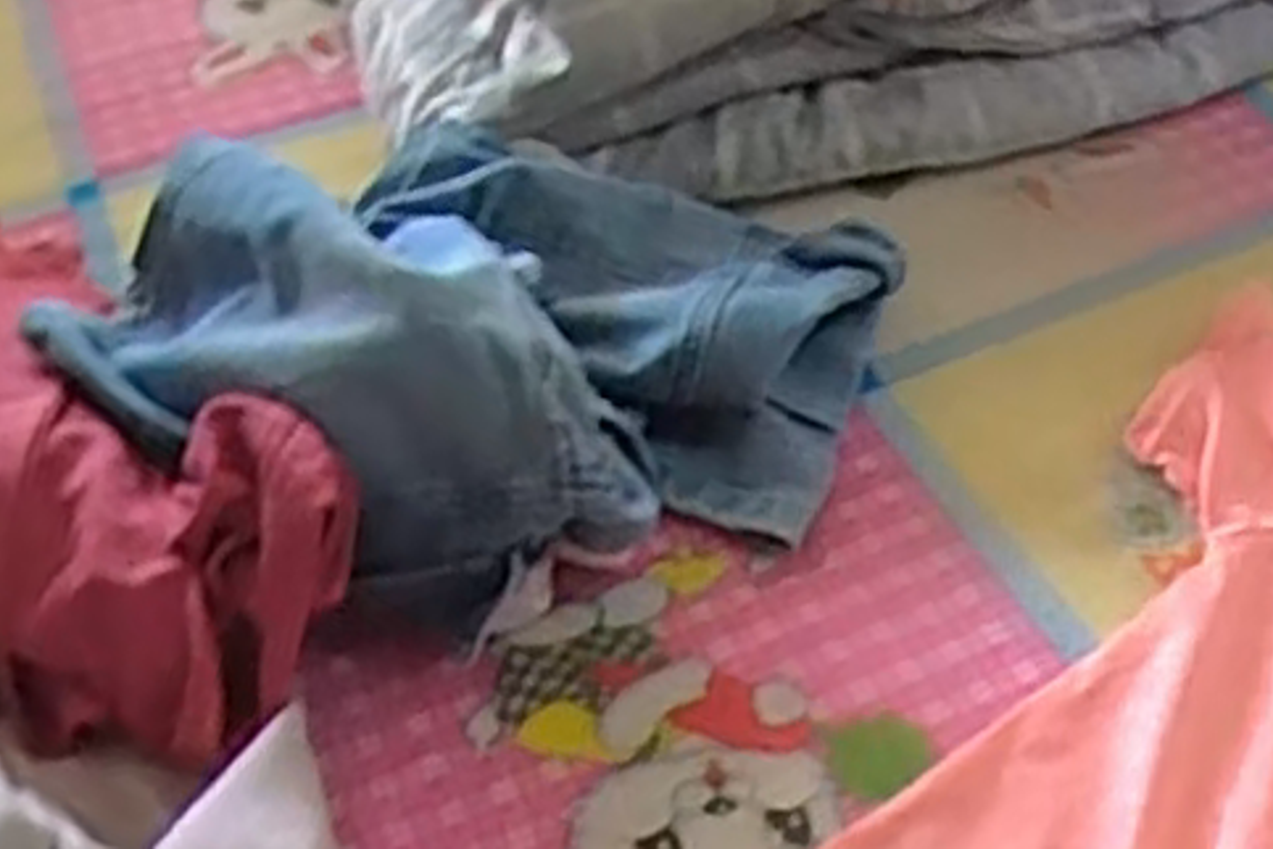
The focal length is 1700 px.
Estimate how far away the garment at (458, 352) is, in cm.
75.4
